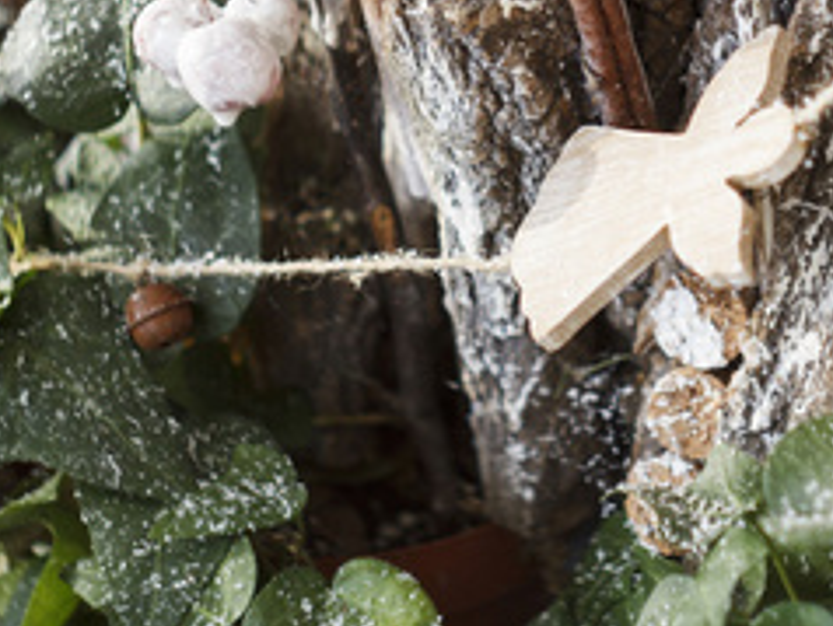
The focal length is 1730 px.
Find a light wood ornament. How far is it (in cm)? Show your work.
Pixel: (656, 197)
Edges: (523, 302), (789, 54)
Apparent span = √((789 - 523)² + (302 - 54)²) = 364 px
Actual span ≈ 7.0 cm
Depth = focal length · actual span / apparent span = 1730 · 7.0 / 364 = 33.3 cm
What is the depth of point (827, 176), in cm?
34.8
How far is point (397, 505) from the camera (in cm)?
50.2
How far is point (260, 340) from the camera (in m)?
0.498
